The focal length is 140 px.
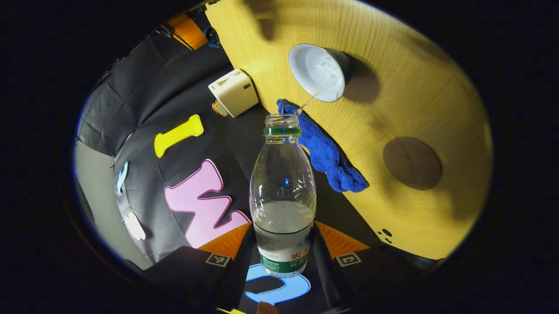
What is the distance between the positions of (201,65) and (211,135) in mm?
390

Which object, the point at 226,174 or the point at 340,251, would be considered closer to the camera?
the point at 340,251

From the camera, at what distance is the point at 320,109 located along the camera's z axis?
0.278 m

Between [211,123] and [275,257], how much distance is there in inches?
24.71

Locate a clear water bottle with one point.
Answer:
[283,174]

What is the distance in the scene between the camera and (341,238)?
9.3 cm

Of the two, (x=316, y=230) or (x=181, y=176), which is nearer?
(x=316, y=230)

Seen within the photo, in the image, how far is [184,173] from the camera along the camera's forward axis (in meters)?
0.467

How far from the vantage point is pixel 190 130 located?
1.811ft

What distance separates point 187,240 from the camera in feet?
1.171

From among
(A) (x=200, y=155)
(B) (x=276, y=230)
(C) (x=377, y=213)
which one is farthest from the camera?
(A) (x=200, y=155)

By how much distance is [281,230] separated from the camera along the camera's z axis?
100 millimetres

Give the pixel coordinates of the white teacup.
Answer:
(316, 72)

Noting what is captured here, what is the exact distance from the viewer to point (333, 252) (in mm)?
73

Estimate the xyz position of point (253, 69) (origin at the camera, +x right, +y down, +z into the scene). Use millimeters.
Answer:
(-92, -358, 387)

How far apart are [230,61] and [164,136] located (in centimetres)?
54.2

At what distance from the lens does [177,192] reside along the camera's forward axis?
43.0cm

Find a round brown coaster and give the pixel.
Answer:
[412, 163]

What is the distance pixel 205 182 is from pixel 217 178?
0.050m

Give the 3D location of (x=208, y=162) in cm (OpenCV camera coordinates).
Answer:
(-26.8, 1.1, 48.1)
